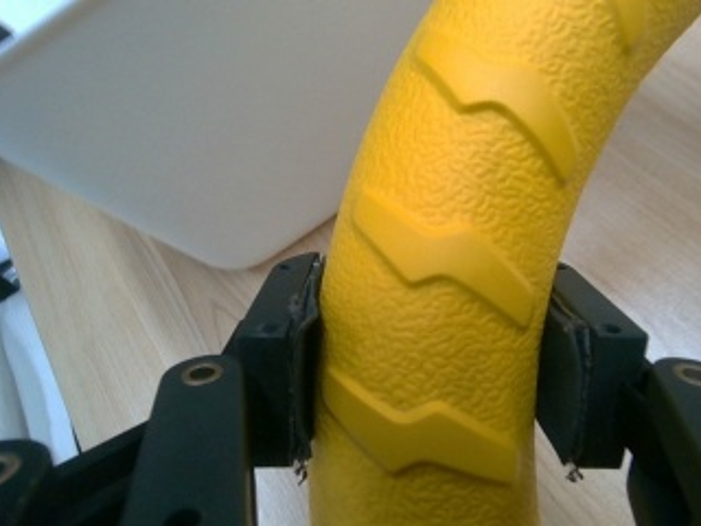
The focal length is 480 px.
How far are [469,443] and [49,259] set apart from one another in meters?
0.333

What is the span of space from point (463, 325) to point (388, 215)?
1.8cm

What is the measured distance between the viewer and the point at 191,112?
0.495ft

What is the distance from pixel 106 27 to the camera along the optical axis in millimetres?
118

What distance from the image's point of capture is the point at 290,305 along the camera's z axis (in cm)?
7.7

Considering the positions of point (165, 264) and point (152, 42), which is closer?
point (152, 42)

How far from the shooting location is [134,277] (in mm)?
283

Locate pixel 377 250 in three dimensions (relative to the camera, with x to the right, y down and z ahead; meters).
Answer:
(0.004, -0.002, 0.064)

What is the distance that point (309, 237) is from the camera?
0.245 m

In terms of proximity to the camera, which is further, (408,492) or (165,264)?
(165,264)

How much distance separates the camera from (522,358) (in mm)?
66

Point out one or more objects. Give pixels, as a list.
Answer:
- yellow ring [441, 296]

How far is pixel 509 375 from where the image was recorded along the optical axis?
65mm

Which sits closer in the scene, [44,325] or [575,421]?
[575,421]

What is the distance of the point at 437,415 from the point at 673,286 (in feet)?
0.517

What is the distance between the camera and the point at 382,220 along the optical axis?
0.064 meters

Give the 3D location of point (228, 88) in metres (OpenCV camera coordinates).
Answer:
(-0.038, -0.054, 0.150)

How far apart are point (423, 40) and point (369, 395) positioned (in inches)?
1.94
